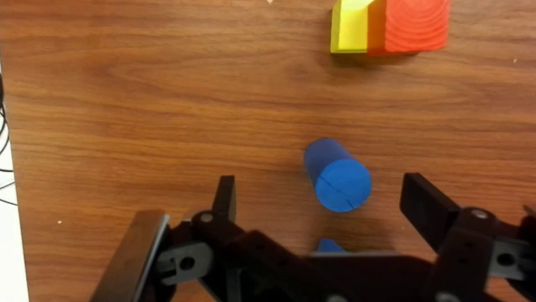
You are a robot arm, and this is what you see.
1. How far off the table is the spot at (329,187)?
6.2 centimeters
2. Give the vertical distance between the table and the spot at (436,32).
6.1 centimeters
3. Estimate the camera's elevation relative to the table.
22.5 centimeters
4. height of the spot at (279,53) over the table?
0.0 centimeters
